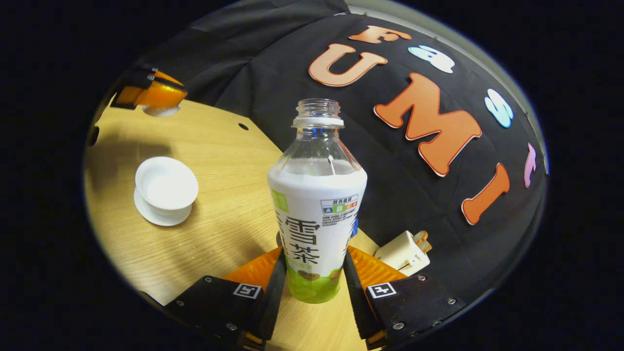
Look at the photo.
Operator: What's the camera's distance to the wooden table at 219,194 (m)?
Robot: Approx. 0.267 metres
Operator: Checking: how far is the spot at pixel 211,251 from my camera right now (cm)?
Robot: Approx. 16.9 centimetres
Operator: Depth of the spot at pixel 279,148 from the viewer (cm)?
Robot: Approx. 64.6 centimetres
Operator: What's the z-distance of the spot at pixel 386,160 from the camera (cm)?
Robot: Approx. 47.5 centimetres
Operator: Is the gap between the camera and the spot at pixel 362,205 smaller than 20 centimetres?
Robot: No
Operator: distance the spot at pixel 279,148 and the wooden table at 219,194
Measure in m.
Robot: Approx. 0.424 metres
